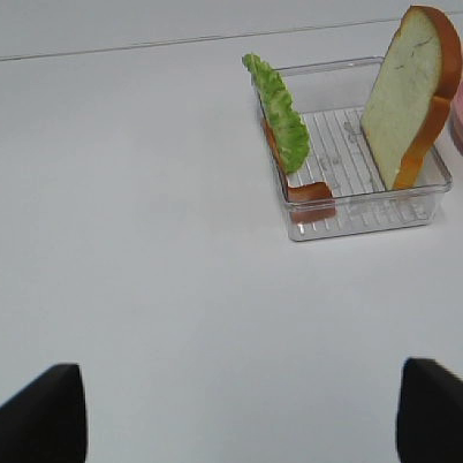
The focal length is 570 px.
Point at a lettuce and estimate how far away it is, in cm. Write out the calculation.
Pixel: (280, 109)
Edge pixels: (263, 60), (300, 167)
Span in the image = √((300 - 263)² + (167 - 60)²) = 113 px
Physical span ≈ 10.1 cm
Distance = focal length × physical span / span in the image = 570 × 10.1 / 113 = 50.9 cm
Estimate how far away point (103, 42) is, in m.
0.698
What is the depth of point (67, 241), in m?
0.486
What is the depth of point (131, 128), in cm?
58.5
